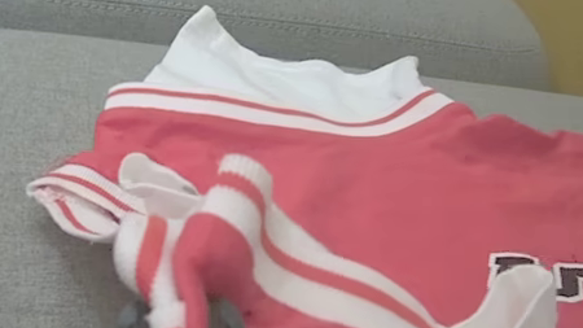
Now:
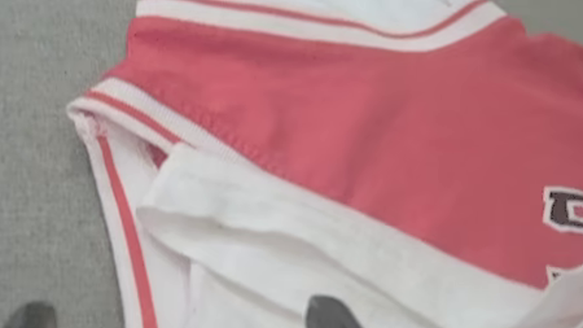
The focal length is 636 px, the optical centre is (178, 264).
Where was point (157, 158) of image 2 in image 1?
moved
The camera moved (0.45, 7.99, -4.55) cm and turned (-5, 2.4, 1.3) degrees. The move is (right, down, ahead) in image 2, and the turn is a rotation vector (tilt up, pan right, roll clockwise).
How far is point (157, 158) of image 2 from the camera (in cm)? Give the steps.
In image 1: it moved, so can't triangulate
Depth by eye ≈ 19.3 cm
